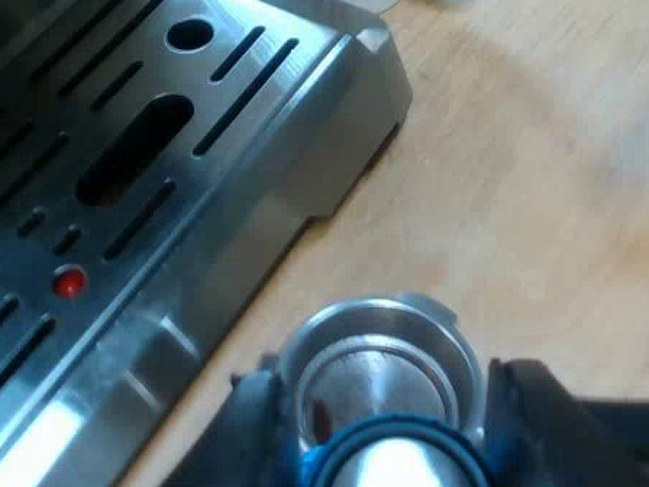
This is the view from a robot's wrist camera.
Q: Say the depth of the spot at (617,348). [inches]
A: roughly 12.5 inches
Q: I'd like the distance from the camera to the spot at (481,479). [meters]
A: roughly 0.102 meters
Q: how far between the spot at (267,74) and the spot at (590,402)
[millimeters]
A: roughly 168 millimeters
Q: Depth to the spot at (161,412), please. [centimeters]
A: roughly 29.3 centimeters
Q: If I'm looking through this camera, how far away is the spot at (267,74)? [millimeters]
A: roughly 337 millimeters
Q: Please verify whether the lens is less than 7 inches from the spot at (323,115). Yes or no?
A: no
